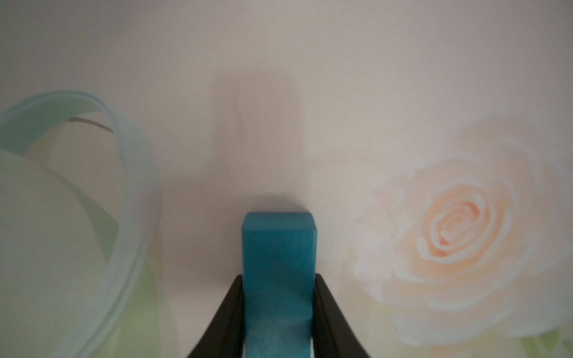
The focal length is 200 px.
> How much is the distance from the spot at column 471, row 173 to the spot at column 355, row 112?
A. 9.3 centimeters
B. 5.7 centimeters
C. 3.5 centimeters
B
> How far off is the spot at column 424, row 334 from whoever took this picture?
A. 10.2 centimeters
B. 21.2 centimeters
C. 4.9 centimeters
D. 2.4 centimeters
A
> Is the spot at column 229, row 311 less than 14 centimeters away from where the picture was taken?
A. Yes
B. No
A
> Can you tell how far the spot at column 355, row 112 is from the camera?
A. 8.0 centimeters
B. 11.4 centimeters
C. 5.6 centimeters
A
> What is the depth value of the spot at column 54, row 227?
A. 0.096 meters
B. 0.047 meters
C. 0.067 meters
A
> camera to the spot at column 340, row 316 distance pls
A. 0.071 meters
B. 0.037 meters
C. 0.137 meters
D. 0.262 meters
A
